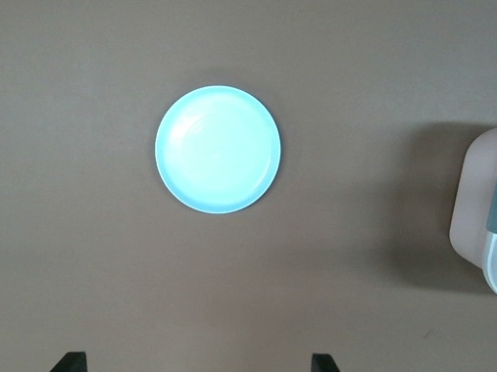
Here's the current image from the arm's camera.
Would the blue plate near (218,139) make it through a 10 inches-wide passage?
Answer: yes
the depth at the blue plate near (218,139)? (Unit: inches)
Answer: 22.2
